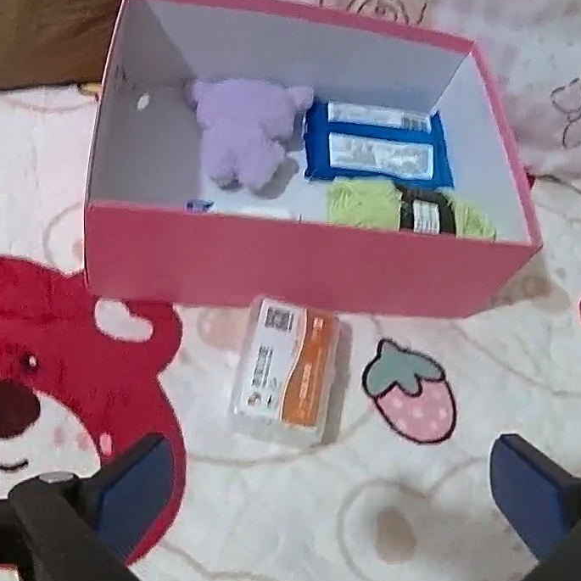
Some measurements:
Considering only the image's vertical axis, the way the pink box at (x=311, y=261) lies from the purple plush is down.
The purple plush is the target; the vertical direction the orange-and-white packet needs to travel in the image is up.
